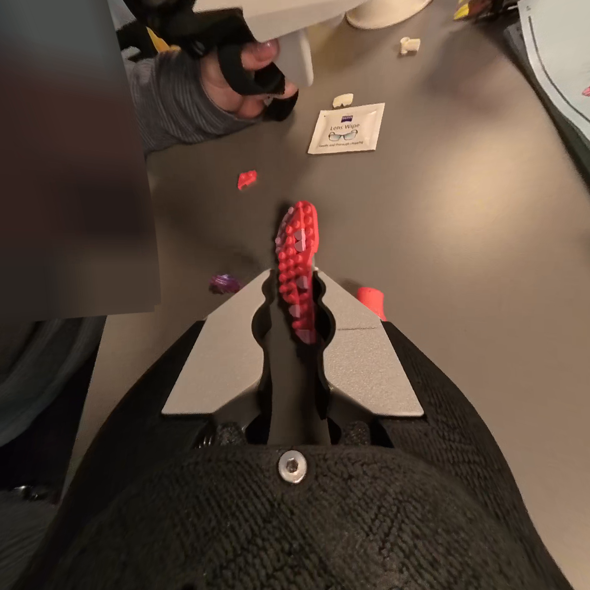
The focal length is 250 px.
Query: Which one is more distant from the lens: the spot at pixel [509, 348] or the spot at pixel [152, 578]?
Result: spot at pixel [509, 348]
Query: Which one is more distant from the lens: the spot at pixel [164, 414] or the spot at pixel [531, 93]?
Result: spot at pixel [531, 93]
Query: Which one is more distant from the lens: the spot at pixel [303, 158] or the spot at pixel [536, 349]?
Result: spot at pixel [303, 158]
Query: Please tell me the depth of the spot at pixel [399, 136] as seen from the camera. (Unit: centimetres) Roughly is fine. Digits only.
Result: 19
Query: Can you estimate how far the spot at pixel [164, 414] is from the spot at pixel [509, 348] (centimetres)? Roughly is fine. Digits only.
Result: 15
